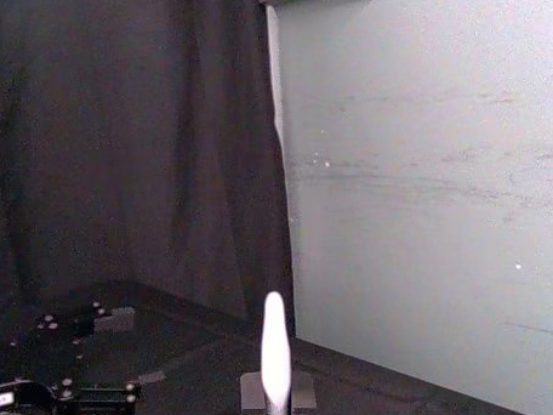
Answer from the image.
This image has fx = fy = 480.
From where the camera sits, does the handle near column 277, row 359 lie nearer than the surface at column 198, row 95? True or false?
true
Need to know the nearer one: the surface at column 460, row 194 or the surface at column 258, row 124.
The closer one is the surface at column 460, row 194.
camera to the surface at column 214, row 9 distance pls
33.8 inches from the camera.
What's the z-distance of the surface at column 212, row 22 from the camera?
Roughly 34.0 inches.
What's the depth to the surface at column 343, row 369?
The camera is 20.8 inches from the surface at column 343, row 369.
